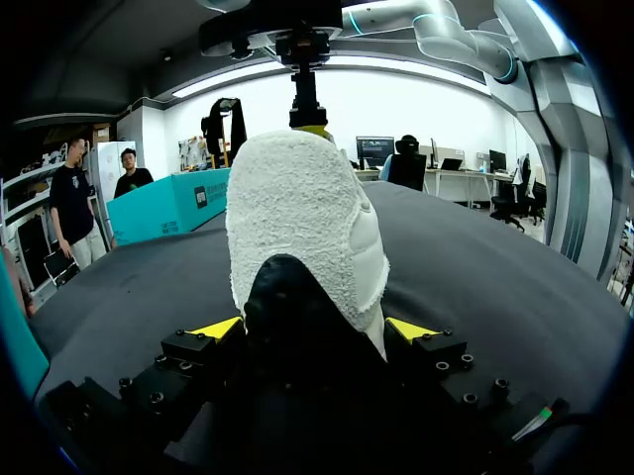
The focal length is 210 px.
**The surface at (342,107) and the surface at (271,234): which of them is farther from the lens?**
The surface at (342,107)

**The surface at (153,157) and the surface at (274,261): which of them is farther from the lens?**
The surface at (153,157)

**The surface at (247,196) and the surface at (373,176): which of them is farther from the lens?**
The surface at (373,176)

